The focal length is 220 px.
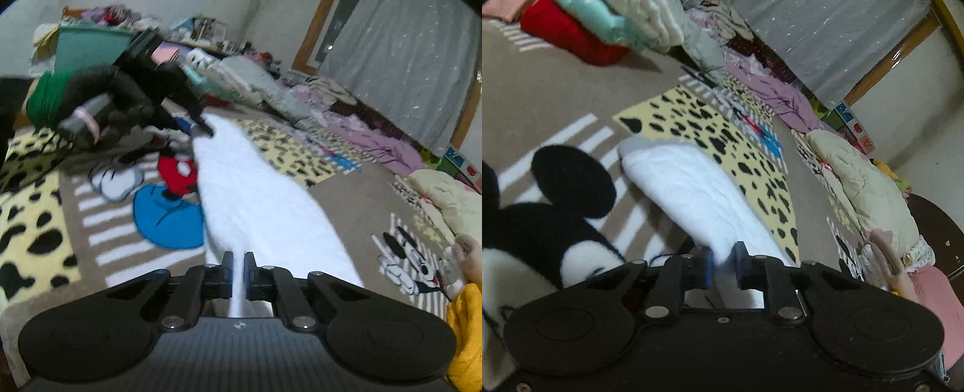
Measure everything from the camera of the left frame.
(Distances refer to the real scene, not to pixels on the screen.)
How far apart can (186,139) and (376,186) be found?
1.915 ft

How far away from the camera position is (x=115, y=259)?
0.16 m

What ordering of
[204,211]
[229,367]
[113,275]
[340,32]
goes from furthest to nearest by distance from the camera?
[340,32] → [204,211] → [113,275] → [229,367]

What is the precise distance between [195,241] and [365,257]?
24.3 cm

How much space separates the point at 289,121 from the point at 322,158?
353 mm

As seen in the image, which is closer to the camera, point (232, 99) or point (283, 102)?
point (232, 99)

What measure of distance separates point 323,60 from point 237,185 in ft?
6.08

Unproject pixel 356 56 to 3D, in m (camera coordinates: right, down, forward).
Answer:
(0.875, -1.097, 1.231)

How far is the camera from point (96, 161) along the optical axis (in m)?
0.24

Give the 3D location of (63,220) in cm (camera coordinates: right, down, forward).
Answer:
(-16.3, 1.6, 16.1)

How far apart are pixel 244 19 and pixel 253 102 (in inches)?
70.85

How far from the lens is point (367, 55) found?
1.17 metres

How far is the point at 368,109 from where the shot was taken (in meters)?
1.34

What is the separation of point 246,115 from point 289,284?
2.248ft

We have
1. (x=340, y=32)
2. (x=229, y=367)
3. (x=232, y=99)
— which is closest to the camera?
(x=229, y=367)

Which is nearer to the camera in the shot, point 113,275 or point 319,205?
point 113,275

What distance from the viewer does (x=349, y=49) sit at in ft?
4.09

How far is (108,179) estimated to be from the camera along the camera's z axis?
225mm

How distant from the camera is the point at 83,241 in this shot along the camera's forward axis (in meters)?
0.16

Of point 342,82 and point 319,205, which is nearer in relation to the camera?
point 319,205

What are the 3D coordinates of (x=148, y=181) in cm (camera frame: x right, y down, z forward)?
(-10.5, -2.6, 24.7)

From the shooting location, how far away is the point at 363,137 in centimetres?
109.0

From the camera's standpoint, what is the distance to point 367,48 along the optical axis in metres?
1.15
